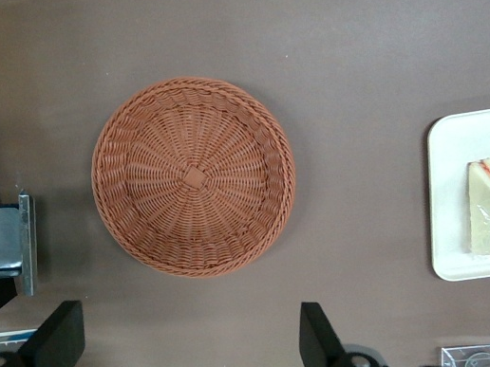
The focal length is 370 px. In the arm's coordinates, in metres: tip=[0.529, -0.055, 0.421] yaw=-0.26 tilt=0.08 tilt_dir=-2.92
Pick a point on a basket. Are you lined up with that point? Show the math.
Basket: at (195, 171)
Going straight down, the gripper lands at: (230, 171)
Error right in the picture: about -0.054 m
Error up in the picture: about -0.001 m
Picture right, in the arm's axes = (cos(yaw), sin(yaw)) = (cos(-0.26), sin(-0.26)) = (0.966, -0.257)
Picture up, in the arm's axes = (-sin(yaw), cos(yaw)) = (0.257, 0.966)
Move = error right * picture right + error up * picture up = -0.054 * (0.966, -0.257) + (-0.001) * (0.257, 0.966) = (-0.052, 0.013) m
Goal = tip + move = (0.529, -0.055) + (-0.052, 0.013) = (0.477, -0.042) m
Length of the move = sqrt((-0.052)^2 + 0.013^2) = 0.054 m
Lined up (within 0.02 m)? 0.054 >= 0.02, so no
